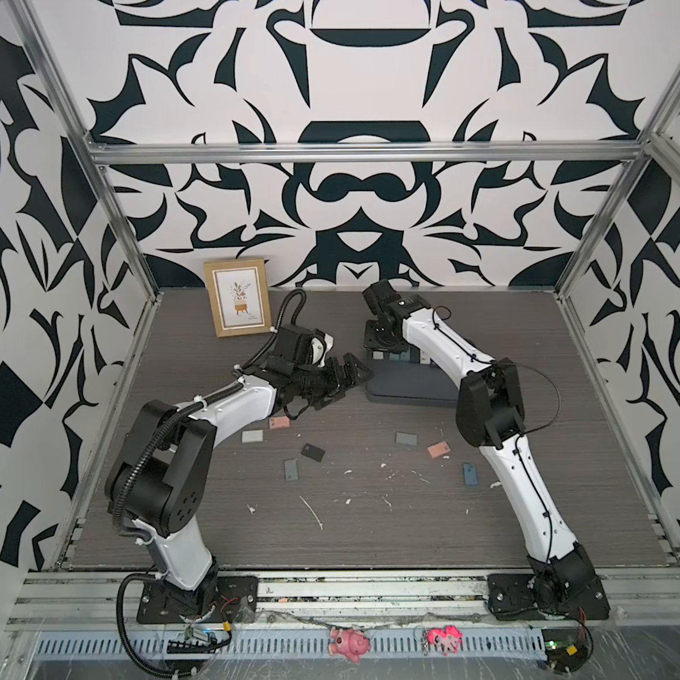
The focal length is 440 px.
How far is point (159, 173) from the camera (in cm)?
99.5
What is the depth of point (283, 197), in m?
1.05
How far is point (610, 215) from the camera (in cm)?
105.1
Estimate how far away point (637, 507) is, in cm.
87.5
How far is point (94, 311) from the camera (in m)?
0.99
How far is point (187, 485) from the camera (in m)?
0.47
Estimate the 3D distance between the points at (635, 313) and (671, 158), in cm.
32.4
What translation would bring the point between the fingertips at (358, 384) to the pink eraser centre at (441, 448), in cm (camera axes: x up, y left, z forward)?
-13.9, -17.7, 2.8
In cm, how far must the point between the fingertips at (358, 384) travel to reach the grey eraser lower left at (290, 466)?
22.0
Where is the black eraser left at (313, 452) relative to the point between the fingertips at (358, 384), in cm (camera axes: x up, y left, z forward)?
-14.8, 9.7, 3.1
